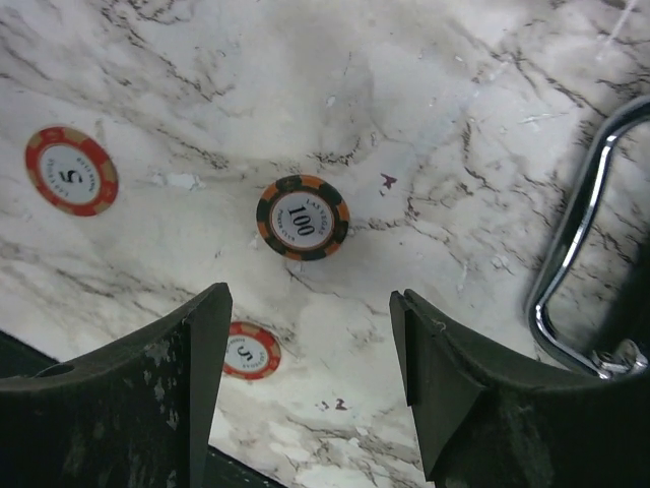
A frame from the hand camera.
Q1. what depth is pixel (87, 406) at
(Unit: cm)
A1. 6.6 cm

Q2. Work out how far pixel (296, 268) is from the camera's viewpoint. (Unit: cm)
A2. 18.7 cm

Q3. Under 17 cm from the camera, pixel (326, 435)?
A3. no

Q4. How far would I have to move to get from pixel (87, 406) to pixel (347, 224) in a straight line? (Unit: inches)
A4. 4.8 in

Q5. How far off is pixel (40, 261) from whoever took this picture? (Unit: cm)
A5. 20.1 cm

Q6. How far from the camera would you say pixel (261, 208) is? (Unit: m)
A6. 0.172 m

